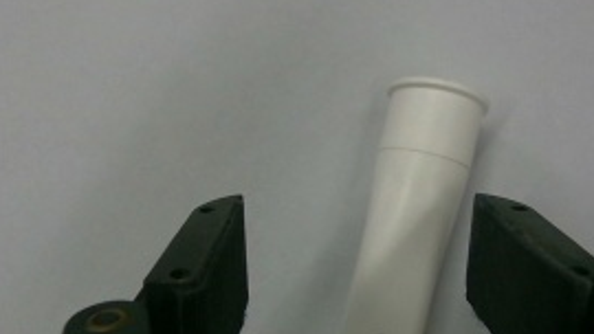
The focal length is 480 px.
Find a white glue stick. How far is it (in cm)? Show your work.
Location: (405, 264)
Edges: (360, 251), (438, 271)
Span in the image = √((438 - 360)² + (271 - 251)²) = 81 px
Real span ≈ 2.1 cm
Depth = focal length × real span / span in the image = 480 × 2.1 / 81 = 12.4 cm
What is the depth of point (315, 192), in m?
0.147
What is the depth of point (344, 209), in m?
0.144
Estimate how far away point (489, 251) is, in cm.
9.4
